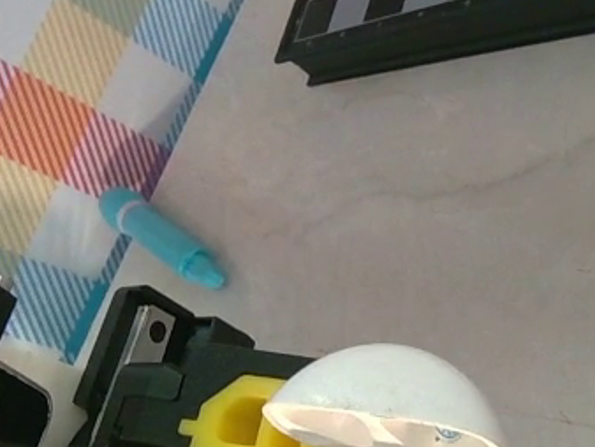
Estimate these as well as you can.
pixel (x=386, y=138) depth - 52.0cm
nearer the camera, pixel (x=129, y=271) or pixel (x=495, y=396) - pixel (x=495, y=396)
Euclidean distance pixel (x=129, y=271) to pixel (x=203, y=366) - 59.0cm
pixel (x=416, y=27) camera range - 48.4cm
